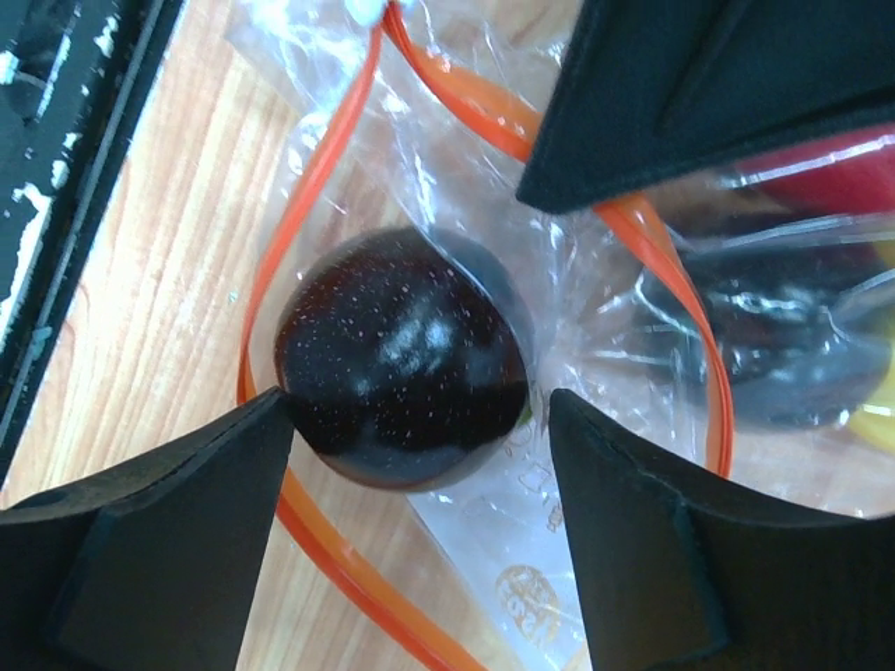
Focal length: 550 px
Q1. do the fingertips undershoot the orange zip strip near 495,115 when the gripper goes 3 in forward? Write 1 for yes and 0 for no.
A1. 0

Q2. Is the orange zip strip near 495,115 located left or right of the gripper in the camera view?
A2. right

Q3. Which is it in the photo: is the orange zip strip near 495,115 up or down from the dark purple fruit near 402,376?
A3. up

